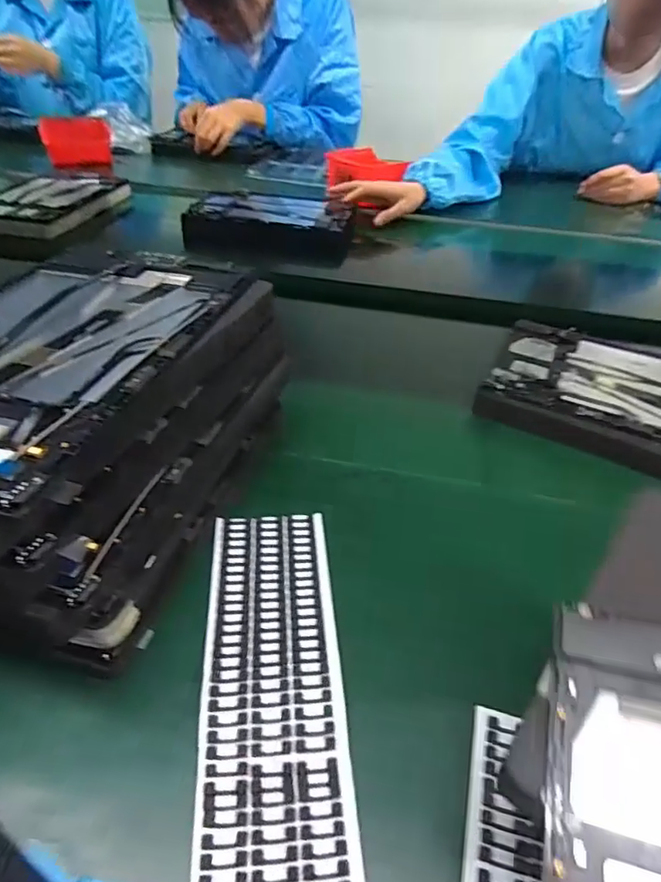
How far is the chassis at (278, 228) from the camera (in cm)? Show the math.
Edges: (180, 216), (354, 234)
True size ≈ 26.6 cm
Apparent size = √((354 - 180)² + (234 - 216)²) = 175 px
Focal length ≈ 540 px
Depth = focal length × true size / apparent size = 540 × 26.6 / 175 = 82.1 cm
